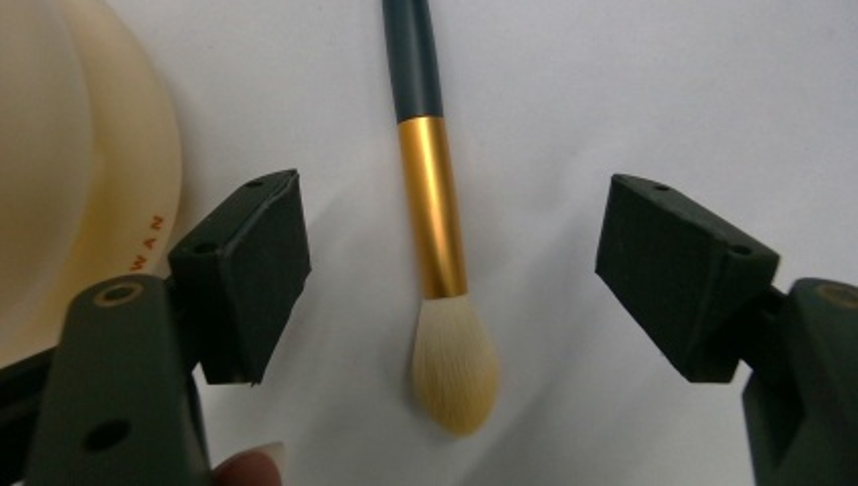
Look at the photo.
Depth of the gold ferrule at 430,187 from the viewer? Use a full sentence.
The gold ferrule at 430,187 has a depth from the camera of 115 millimetres.
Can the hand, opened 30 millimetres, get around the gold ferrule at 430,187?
Yes.
